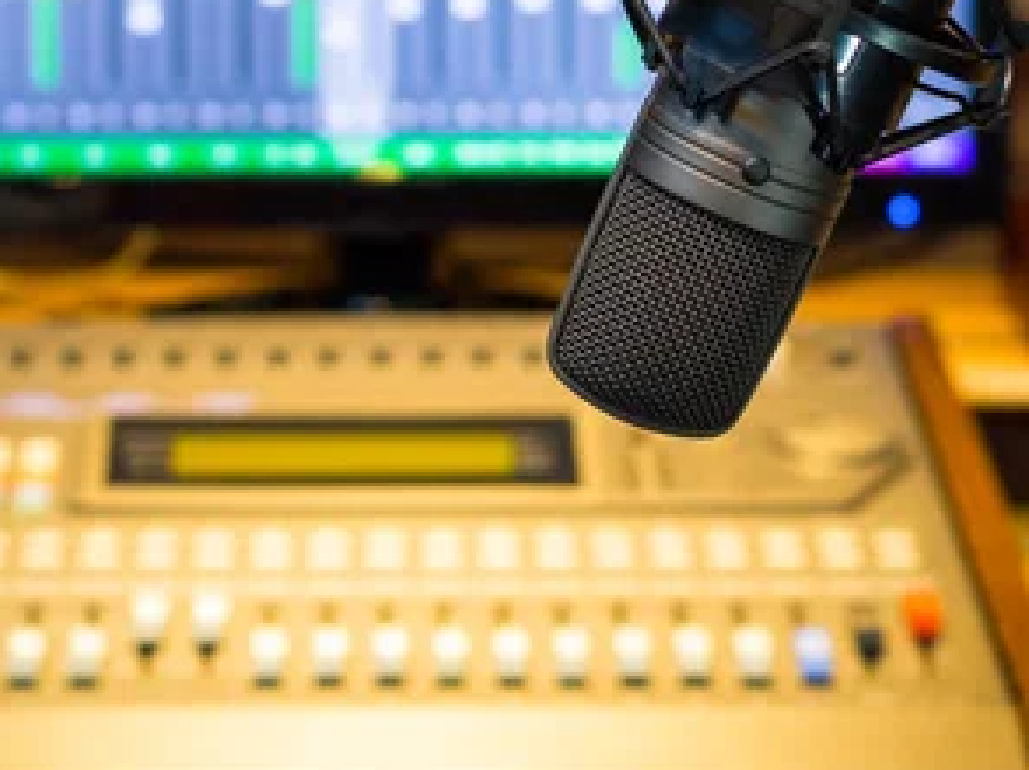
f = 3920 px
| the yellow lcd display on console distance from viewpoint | 4.6ft. |
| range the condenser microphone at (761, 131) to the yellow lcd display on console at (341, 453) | 1.4ft. |
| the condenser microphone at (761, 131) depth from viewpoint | 3.3ft. |
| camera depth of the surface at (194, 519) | 4.5ft. |
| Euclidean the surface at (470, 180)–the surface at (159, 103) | 0.4ft. |
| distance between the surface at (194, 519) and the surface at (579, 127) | 0.8ft. |
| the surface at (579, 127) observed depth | 4.9ft. |
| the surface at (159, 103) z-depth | 4.9ft. |
